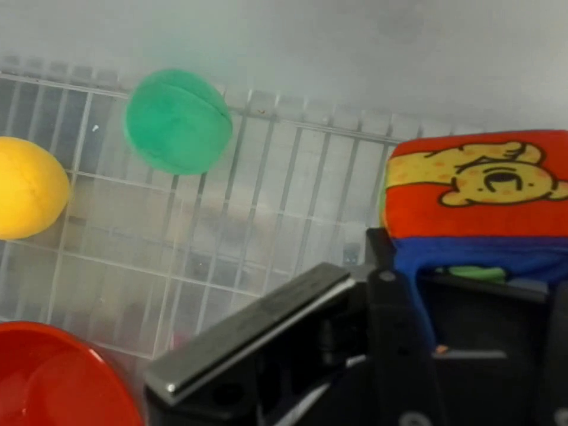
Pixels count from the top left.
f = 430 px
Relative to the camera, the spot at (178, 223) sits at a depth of 31.5 centimetres.
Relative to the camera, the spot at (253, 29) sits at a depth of 21.9 centimetres.
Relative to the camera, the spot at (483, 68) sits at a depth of 20.1 centimetres.
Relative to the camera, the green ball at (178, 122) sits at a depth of 25.5 centimetres.
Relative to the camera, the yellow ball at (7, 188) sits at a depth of 27.3 centimetres.
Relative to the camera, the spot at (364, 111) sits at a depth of 28.8 centimetres.
